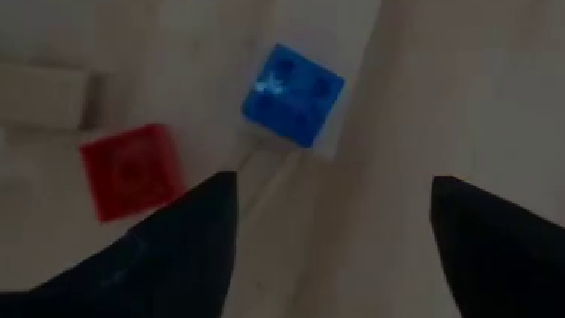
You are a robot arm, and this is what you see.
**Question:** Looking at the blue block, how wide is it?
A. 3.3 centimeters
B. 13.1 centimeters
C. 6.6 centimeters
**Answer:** A.

